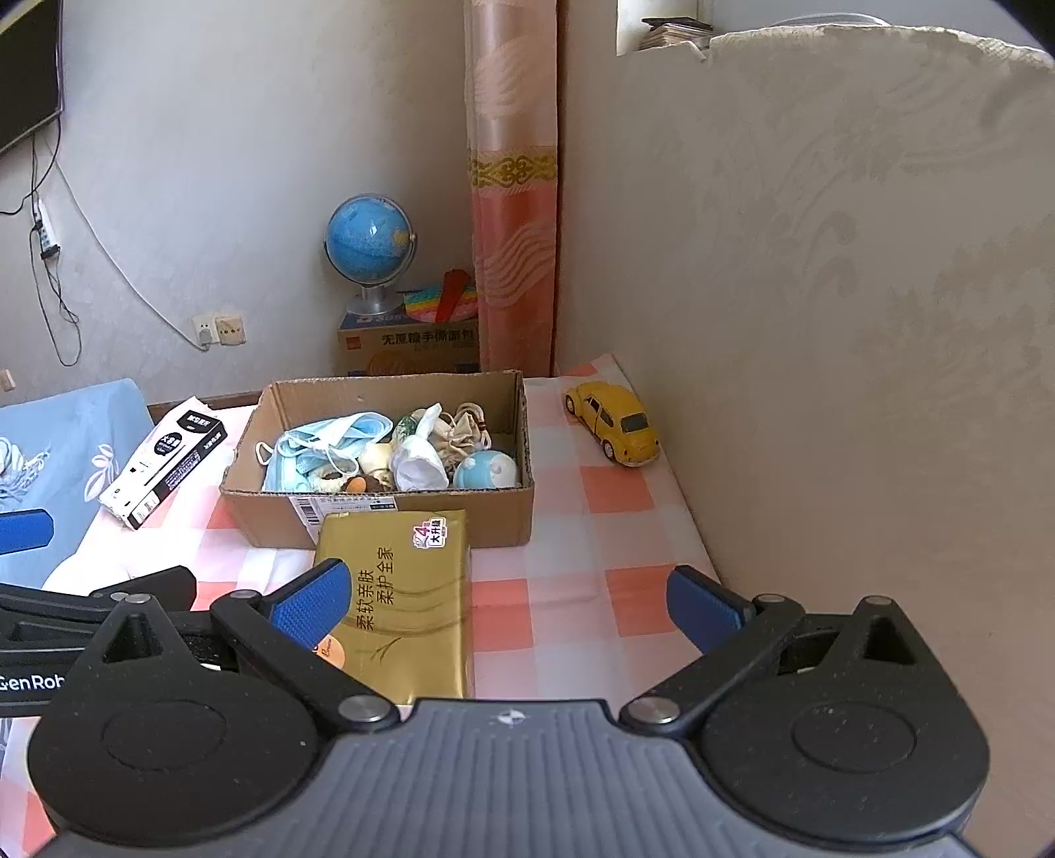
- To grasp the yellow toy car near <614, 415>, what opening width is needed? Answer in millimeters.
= 51
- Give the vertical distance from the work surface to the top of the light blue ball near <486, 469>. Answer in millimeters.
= 63
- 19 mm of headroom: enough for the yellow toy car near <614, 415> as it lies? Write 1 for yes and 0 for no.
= 0
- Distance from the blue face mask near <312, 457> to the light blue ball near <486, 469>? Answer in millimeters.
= 142
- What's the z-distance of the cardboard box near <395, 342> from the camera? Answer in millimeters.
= 1069
